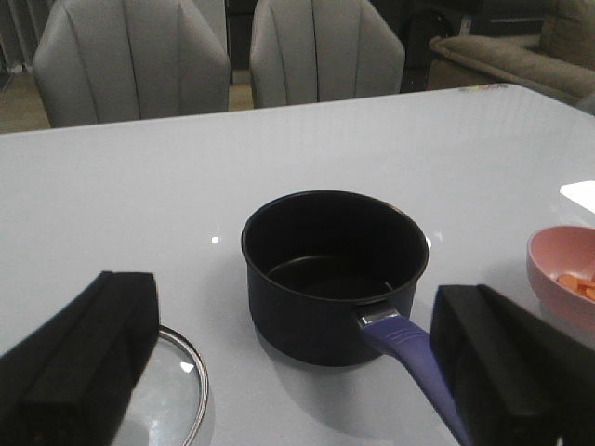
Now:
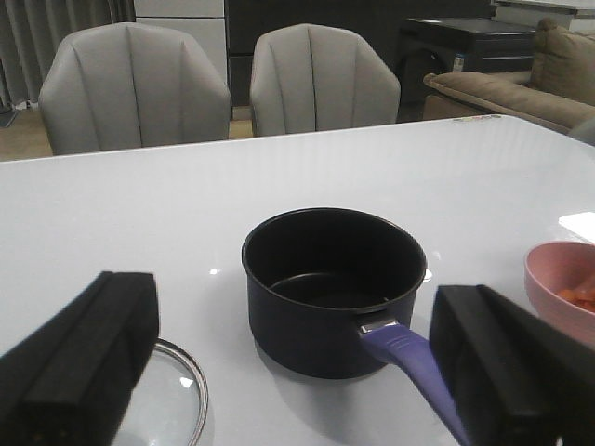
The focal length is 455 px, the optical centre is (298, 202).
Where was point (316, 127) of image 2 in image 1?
[318, 95]
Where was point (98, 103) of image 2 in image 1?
[93, 70]
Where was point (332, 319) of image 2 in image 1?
[332, 311]
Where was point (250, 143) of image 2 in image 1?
[251, 115]
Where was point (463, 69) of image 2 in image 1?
[470, 32]
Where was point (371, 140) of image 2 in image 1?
[374, 112]
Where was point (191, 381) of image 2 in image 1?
[191, 367]
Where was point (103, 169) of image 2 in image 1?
[100, 143]
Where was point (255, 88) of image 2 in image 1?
[255, 53]
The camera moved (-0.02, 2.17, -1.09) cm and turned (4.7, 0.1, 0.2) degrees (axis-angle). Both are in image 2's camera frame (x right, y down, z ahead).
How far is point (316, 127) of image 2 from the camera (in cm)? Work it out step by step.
In image 1: (318, 95)
Lens distortion: small
Corrected for the turn = (318, 95) rotated by (-4.7, -0.1, -0.2) degrees = (317, 134)
Parallax in y = 134 − 127 = 7 px, too small to triangulate
Estimated depth ≈ 143.4 cm
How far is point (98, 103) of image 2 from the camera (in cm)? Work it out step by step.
In image 1: (93, 70)
Lens distortion: small
Corrected for the turn = (93, 70) rotated by (-4.7, -0.1, -0.2) degrees = (96, 110)
Parallax in y = 110 − 103 = 7 px, too small to triangulate
Estimated depth ≈ 120.6 cm
